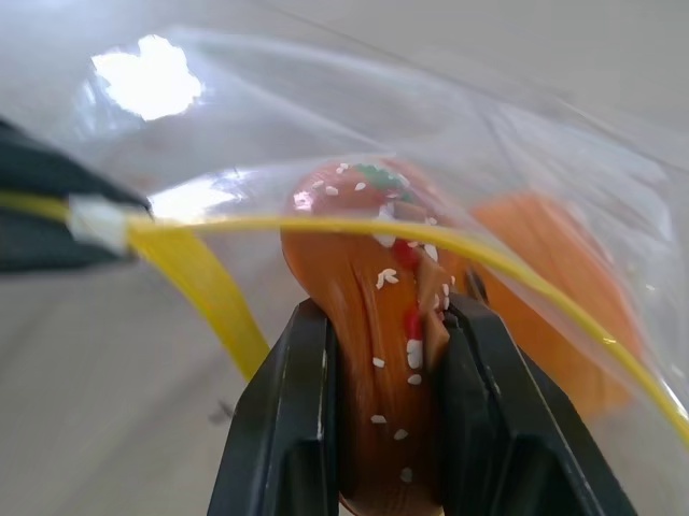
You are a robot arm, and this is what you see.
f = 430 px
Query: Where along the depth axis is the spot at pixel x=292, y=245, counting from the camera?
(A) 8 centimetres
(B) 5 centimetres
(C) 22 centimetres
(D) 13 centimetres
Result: (A) 8 centimetres
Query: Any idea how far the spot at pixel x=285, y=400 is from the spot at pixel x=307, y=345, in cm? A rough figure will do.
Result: 1 centimetre
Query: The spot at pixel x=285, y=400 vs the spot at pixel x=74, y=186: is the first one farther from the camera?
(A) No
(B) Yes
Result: (A) No
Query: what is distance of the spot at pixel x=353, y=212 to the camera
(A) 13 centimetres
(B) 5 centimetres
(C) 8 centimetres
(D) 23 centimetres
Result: (C) 8 centimetres
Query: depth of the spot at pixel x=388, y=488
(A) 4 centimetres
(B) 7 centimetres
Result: (B) 7 centimetres
